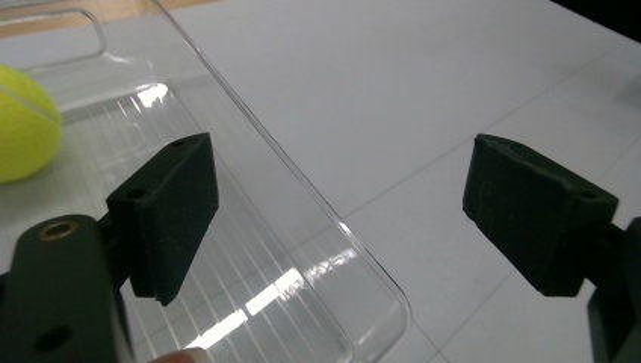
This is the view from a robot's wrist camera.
- Can you tell how far the spot at pixel <40, 176> is from the camera in centimetres?
- approx. 18.4 centimeters
- Can you tell how far the spot at pixel <457, 194> is from the camera in centimetres?
- approx. 23.3 centimeters
- Can you tell how far the ball at <23, 126> is from the camera in centimetres?
- approx. 16.9 centimeters
- Can you tell how far the spot at pixel <306, 336> is from the camera in centimetres?
- approx. 15.5 centimeters
- Can you tell how far the spot at pixel <481, 46> is from the camera in centimetres?
- approx. 39.1 centimeters
- Can you tell how far the spot at pixel <511, 291> is from the camera in centimetres?
- approx. 19.2 centimeters
- Identify the one closer to the camera: the spot at pixel <396, 56> or the spot at pixel <529, 207>.
- the spot at pixel <529, 207>
